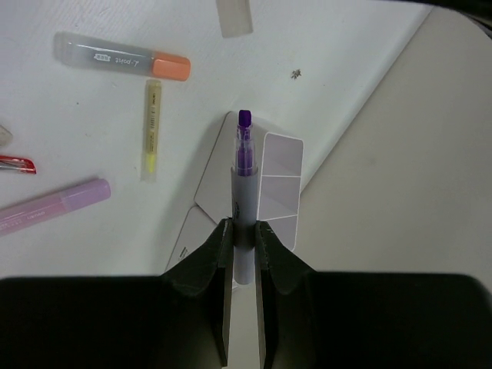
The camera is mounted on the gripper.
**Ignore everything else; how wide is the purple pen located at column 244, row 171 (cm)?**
From the image, the width of the purple pen located at column 244, row 171 is estimated at 1.0 cm.

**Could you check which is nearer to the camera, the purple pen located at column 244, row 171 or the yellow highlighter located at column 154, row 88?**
Between the purple pen located at column 244, row 171 and the yellow highlighter located at column 154, row 88, the lens is nearest to the purple pen.

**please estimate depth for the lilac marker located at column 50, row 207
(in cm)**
From the viewpoint of this photo, the lilac marker located at column 50, row 207 is 28.2 cm away.

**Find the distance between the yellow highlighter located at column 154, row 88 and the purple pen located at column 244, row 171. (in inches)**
The segment joining the yellow highlighter located at column 154, row 88 and the purple pen located at column 244, row 171 has a length of 8.7 in.

